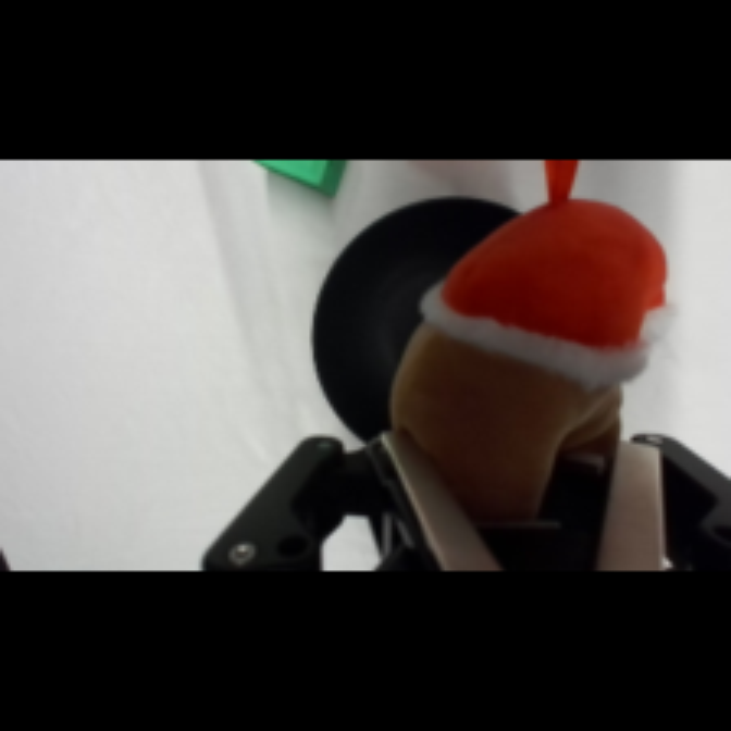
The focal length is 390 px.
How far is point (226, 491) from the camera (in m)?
0.366
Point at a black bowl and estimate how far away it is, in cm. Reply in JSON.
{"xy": [367, 314], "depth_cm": 30.1}
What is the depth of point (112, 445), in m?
0.365
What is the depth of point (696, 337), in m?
0.296
